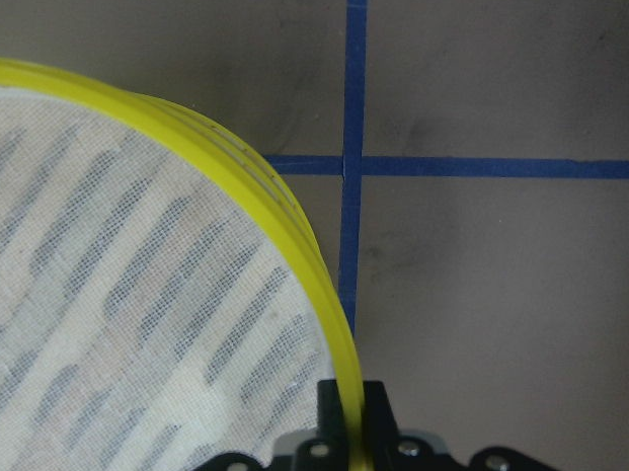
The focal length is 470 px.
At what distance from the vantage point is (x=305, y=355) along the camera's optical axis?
16.3cm

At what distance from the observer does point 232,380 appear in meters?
0.169

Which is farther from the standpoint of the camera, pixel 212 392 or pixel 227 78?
pixel 227 78

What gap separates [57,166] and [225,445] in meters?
0.113

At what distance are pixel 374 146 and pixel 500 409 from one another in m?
0.175

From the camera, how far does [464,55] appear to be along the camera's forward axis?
233mm

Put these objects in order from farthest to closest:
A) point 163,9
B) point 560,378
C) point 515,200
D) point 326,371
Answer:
point 560,378 > point 515,200 > point 163,9 > point 326,371

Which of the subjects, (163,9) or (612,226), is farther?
(612,226)

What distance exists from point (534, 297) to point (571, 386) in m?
0.064

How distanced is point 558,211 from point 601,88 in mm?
66

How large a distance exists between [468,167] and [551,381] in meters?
0.139

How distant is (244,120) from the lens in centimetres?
23.7

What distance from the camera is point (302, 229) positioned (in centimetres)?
14.9

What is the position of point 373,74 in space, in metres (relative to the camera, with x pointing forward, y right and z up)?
(0.234, 0.029, 0.081)

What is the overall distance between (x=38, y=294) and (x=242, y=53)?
0.142 meters

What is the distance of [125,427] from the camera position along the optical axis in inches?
6.76

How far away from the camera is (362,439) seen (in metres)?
0.139

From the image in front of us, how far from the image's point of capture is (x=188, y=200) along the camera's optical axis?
0.155 metres

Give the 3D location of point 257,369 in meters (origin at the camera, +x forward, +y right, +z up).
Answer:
(0.167, -0.020, -0.048)

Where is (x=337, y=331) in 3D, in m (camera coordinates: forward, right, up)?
(0.136, 0.007, -0.028)

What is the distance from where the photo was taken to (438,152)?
24.3 cm

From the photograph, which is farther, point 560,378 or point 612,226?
point 560,378

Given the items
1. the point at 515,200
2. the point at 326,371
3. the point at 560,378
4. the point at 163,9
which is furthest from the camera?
the point at 560,378
